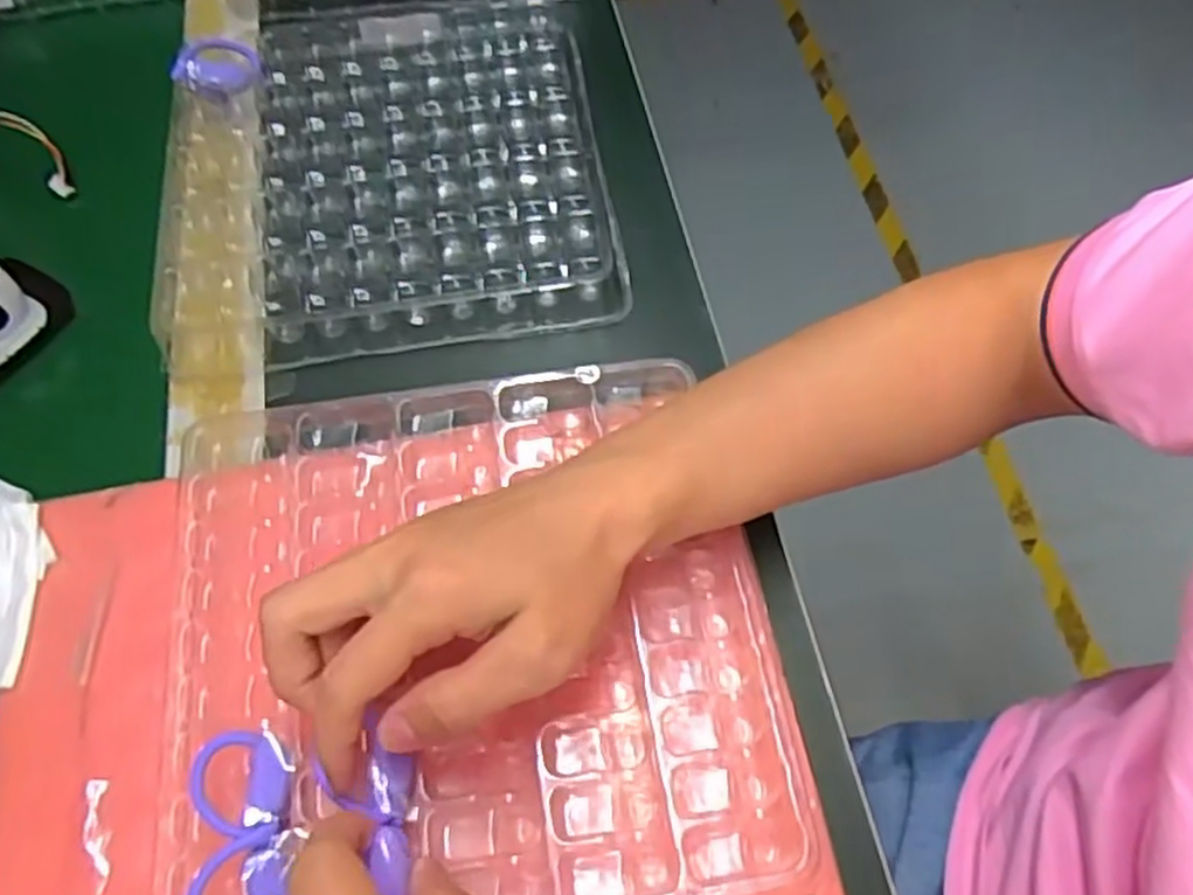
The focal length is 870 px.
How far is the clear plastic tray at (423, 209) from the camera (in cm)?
53.5
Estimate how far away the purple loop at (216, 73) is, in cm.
54.6
